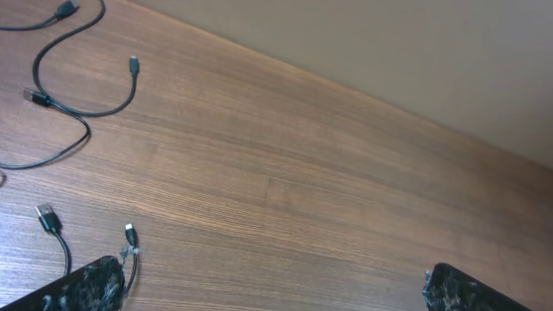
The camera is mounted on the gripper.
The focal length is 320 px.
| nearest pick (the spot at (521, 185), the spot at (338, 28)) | The spot at (338, 28). |
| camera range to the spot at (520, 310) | 64 millimeters. |
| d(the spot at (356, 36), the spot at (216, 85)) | 279 millimeters. |
